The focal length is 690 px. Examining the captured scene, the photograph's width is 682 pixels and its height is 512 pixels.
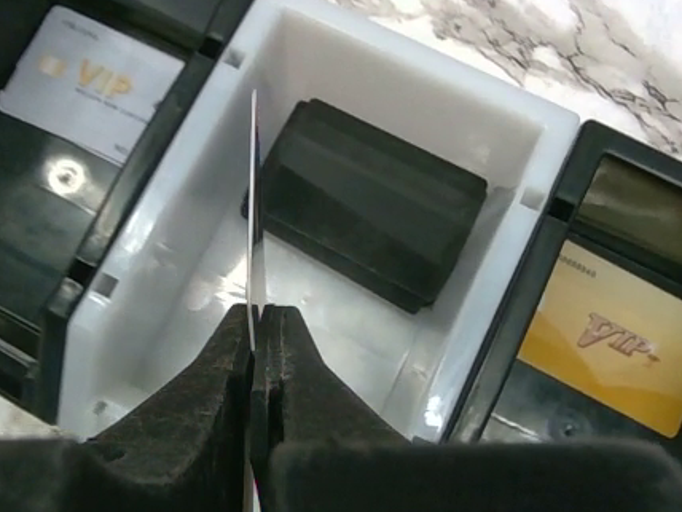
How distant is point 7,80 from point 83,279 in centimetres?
14.5

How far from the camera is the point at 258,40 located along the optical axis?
0.237 m

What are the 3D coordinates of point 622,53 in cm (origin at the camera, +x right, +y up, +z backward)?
(13.2, 9.6, -33.0)

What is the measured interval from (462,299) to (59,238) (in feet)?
0.588

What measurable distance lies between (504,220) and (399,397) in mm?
90

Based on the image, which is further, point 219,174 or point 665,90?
point 665,90

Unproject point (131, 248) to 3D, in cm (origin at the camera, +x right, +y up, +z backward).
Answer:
(-6.9, 0.3, -22.1)

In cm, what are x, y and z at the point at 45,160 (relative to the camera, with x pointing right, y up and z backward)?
(-13.4, 4.3, -30.4)

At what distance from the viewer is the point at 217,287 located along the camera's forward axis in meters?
0.298

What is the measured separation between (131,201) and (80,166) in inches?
3.74

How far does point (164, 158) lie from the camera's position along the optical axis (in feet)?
0.748

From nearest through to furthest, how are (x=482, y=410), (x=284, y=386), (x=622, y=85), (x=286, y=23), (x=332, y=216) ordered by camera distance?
(x=284, y=386) → (x=482, y=410) → (x=286, y=23) → (x=332, y=216) → (x=622, y=85)

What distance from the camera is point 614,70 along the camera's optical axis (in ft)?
1.078

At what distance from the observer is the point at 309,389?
0.096 m

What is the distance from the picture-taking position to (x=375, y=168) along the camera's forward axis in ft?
0.966

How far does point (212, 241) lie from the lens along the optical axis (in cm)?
30.0

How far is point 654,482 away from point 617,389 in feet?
0.924

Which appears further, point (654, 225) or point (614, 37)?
point (614, 37)

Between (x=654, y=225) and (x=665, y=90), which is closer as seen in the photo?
(x=654, y=225)

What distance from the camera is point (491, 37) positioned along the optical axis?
329 millimetres

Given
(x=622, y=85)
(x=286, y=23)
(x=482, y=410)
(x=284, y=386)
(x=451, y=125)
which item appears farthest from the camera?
(x=622, y=85)

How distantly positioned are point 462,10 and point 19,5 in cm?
20.4

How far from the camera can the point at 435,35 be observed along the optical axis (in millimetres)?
328
